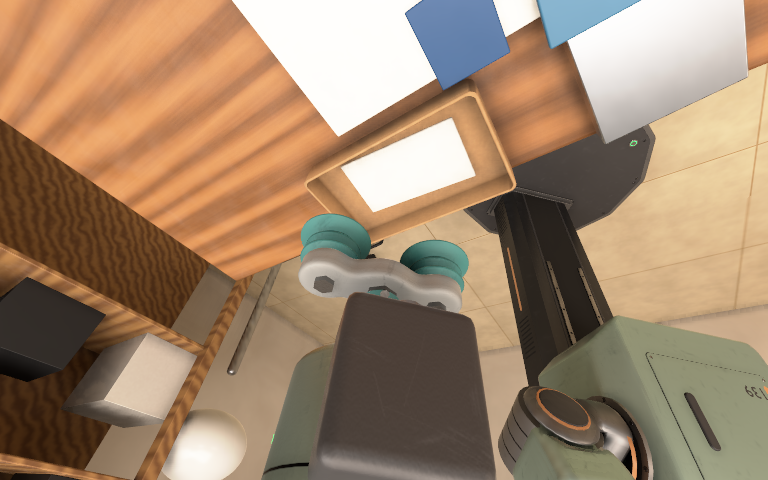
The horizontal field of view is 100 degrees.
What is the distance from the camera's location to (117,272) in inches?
57.51

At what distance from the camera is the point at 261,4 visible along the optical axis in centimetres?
30.3

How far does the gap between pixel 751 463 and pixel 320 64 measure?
2.261 feet

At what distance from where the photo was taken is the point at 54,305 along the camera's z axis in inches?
37.46

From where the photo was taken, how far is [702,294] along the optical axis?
173.2cm

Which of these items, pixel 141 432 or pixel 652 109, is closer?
pixel 652 109

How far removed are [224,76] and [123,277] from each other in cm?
152.1

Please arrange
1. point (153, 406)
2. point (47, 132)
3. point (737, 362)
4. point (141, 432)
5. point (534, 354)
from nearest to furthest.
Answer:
point (47, 132) < point (737, 362) < point (534, 354) < point (153, 406) < point (141, 432)

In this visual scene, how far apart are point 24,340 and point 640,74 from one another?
4.620 ft

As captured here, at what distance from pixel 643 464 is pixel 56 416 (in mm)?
1710

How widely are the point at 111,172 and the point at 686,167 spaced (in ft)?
5.673

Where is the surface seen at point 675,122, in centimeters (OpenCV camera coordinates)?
(99.7, -40.2, 111.5)

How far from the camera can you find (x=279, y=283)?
206.8 centimetres

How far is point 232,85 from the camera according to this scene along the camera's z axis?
0.386 metres

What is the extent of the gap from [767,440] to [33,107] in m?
1.062

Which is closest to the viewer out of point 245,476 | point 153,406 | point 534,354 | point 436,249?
point 436,249

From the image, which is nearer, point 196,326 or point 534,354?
point 534,354

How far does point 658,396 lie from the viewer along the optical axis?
17.15 inches

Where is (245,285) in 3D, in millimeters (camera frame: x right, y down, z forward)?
(-586, 192, 1378)

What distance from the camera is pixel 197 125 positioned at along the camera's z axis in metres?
0.429

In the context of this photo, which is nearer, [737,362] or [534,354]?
[737,362]

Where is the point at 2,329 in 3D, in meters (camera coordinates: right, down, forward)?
(-0.999, 0.234, 0.853)

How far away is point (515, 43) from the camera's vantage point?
0.326 meters
